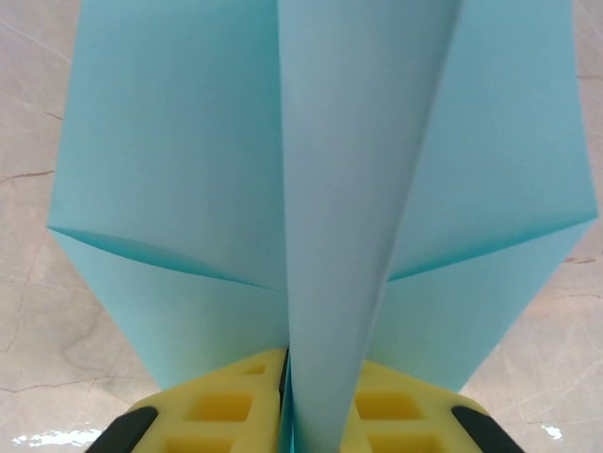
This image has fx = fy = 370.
Relative to the camera, is the spot at (566, 374) nearer than the spot at (575, 79)? Return a boolean.
=> False
distance the spot at (197, 295) and the spot at (136, 17)
=> Looks like 5.7 centimeters.
what depth is the spot at (136, 17) at
=> Around 6.8 centimeters.
How far back from the lens is the spot at (197, 295)?
=> Roughly 8.3 centimeters from the viewpoint.
